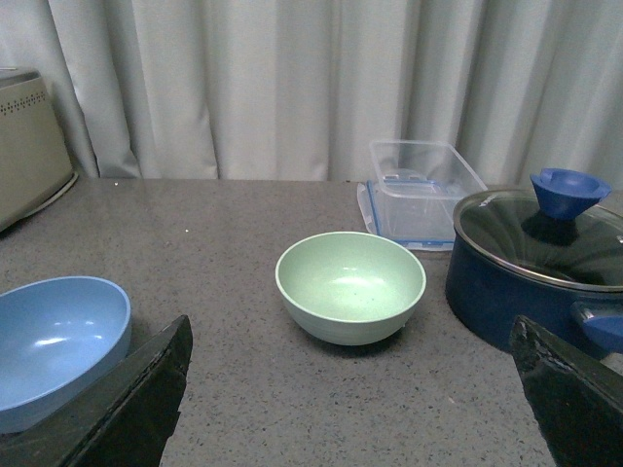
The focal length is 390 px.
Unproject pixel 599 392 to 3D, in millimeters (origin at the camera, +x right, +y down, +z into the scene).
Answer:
(54, 29, 72)

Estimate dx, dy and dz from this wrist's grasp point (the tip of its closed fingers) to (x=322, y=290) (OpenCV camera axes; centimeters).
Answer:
(0.3, 3.2, 30.9)

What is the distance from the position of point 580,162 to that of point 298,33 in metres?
0.518

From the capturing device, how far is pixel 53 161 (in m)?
0.621

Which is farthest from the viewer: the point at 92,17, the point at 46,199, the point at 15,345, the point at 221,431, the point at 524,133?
the point at 524,133

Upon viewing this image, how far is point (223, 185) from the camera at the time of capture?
68.5cm

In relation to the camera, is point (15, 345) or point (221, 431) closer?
point (221, 431)

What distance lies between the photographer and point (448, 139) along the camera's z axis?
661 millimetres

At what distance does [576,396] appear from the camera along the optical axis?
78 mm

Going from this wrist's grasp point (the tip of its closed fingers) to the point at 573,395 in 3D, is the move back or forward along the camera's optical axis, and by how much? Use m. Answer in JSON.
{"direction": "back", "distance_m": 0.022}

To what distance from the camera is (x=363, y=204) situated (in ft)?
1.889

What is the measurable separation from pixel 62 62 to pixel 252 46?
298 mm

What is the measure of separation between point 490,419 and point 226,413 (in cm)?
20.2

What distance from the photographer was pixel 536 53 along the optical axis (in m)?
0.585

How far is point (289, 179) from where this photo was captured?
69.9 centimetres

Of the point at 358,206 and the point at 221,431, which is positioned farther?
the point at 358,206

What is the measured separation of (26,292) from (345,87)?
515mm

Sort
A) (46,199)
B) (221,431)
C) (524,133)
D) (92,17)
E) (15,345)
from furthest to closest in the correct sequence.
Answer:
(524,133), (46,199), (92,17), (15,345), (221,431)

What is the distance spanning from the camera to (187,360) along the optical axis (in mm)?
98

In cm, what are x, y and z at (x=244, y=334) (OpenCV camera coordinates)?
(-6.4, 9.2, 37.0)

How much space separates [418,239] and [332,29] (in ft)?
1.135

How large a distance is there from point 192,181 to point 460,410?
571 millimetres

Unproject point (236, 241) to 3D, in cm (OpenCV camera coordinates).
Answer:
(-10.2, 0.4, 52.1)

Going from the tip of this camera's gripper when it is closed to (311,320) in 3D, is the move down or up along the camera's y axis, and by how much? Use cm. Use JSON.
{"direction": "down", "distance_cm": 4.5}

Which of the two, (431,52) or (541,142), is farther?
(541,142)

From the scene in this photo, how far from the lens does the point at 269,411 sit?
0.981ft

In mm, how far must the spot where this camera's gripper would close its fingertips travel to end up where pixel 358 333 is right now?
220
